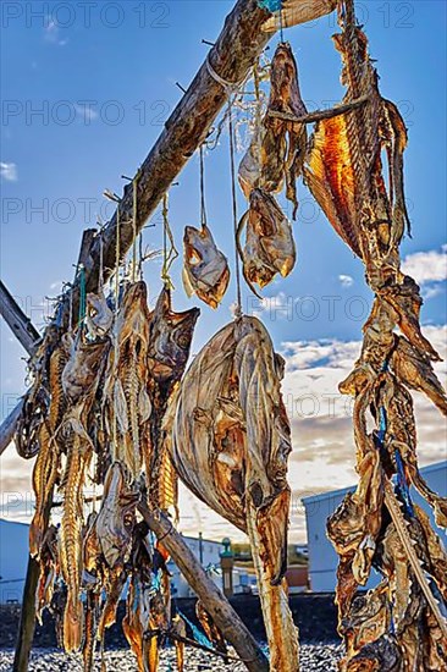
Checking: how far is the dried fish skin at x=236, y=431 from the shadowed fish at x=265, y=241? Answer: Around 0.39 meters.
Any idea how wide the shadowed fish at x=265, y=241 is? Answer: My estimate is 0.11 meters.
Whats the length of the shadowed fish at x=265, y=241 Answer: About 0.19 meters.
Planning a pinch grasp on the dried fish skin at x=236, y=431: how wide is it? Answer: Around 0.23 meters, I'd say.
